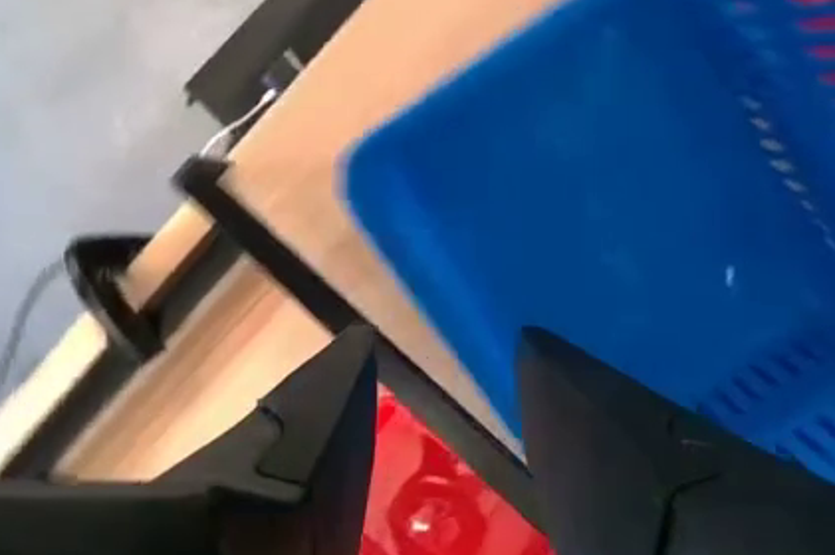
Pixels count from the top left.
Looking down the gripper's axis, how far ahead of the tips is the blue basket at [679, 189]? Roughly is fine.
11 cm
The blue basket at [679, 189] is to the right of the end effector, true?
Yep
